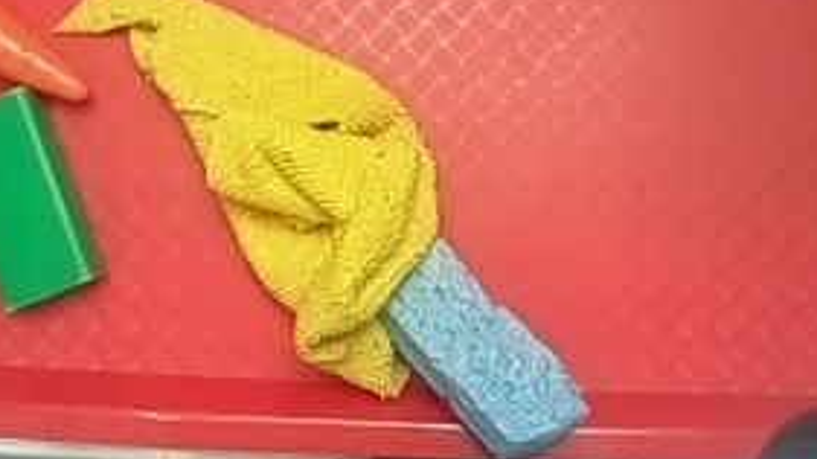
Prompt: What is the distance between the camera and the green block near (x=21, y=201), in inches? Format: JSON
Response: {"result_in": 10.6}

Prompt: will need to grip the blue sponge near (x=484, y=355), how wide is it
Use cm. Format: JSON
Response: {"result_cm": 2.8}

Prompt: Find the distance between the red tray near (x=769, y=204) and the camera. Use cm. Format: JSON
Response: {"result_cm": 28.4}

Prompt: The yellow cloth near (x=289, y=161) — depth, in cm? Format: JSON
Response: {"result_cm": 25.3}

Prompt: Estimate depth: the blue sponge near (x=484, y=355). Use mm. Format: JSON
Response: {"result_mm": 248}

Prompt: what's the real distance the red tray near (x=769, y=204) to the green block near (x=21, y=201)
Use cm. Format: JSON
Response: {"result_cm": 21.8}

